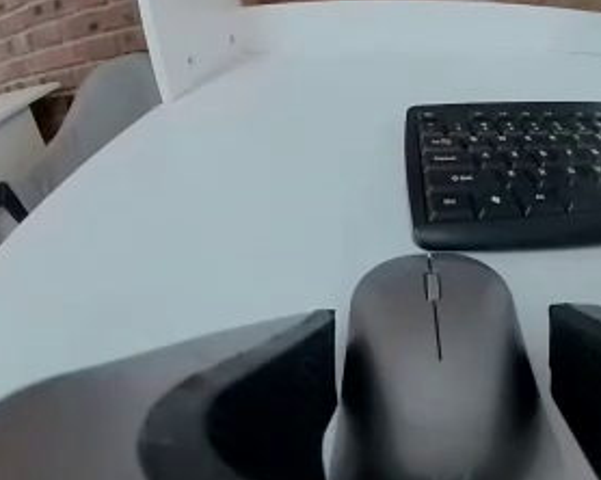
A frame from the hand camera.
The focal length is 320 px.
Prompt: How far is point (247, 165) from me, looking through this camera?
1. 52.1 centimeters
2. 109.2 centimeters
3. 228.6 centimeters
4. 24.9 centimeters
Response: 4. 24.9 centimeters

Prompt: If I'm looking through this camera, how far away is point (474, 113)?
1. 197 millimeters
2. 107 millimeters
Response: 1. 197 millimeters

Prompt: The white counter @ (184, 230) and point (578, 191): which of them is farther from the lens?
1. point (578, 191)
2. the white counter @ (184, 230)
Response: 2. the white counter @ (184, 230)

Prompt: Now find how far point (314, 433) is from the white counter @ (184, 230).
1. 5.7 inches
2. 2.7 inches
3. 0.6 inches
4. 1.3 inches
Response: 1. 5.7 inches

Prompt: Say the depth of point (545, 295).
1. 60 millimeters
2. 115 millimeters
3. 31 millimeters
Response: 2. 115 millimeters

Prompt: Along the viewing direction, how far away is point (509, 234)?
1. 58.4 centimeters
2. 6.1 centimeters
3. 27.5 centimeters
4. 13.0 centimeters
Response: 4. 13.0 centimeters

